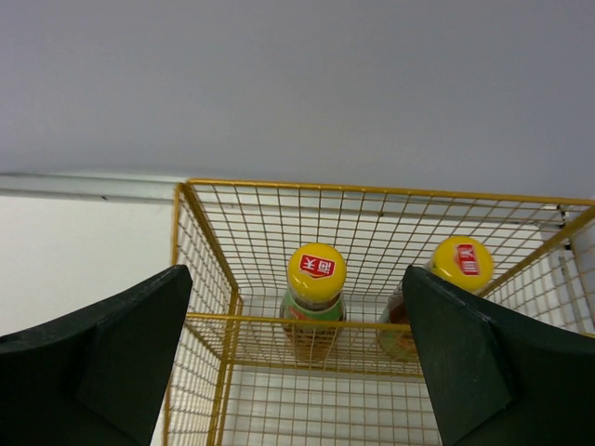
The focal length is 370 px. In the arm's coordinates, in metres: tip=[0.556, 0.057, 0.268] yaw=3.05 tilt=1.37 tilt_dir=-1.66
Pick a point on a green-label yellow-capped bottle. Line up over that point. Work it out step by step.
Green-label yellow-capped bottle: pixel (315, 270)
Where the gripper would land: (298, 327)
Offset right in the picture: about 0.010 m
Offset up in the picture: about 0.019 m
Picture right, in the arm's axes = (cos(yaw), sin(yaw)) = (cos(3.05), sin(3.05)) = (-0.996, 0.091)
Picture up, in the arm's axes = (-sin(yaw), cos(yaw)) = (-0.091, -0.996)
Move = offset right * picture right + offset up * picture up = 0.010 * (-0.996, 0.091) + 0.019 * (-0.091, -0.996) = (-0.012, -0.018) m
Goal = tip + move = (0.556, 0.057) + (-0.012, -0.018) = (0.544, 0.039) m
Distance to move = sqrt((-0.012)^2 + (-0.018)^2) = 0.022 m
Lined up before moving (within 0.02 m)? 0.022 >= 0.02, so no
